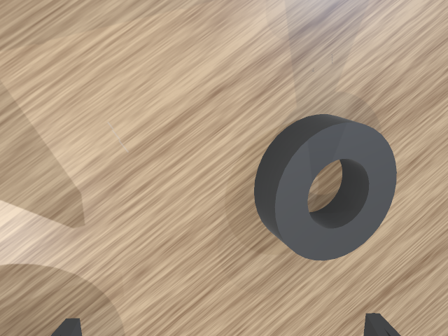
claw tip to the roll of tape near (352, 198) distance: 10.1 centimetres
